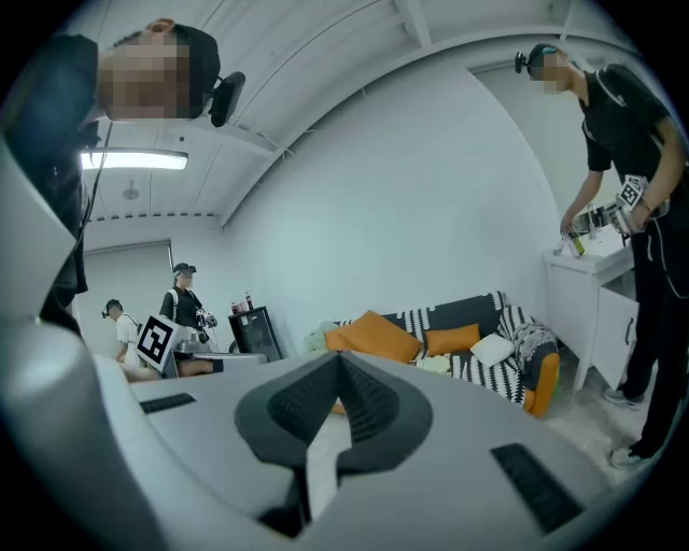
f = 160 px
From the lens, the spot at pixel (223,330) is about 2.36 meters away.
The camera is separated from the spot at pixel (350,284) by 1.54 meters.
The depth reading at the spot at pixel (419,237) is 1.16 meters.
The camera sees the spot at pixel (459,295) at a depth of 1.04 meters.
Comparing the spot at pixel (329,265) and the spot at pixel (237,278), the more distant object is the spot at pixel (237,278).
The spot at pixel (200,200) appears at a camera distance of 2.12 meters.
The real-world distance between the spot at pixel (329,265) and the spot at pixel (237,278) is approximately 2.25 meters.
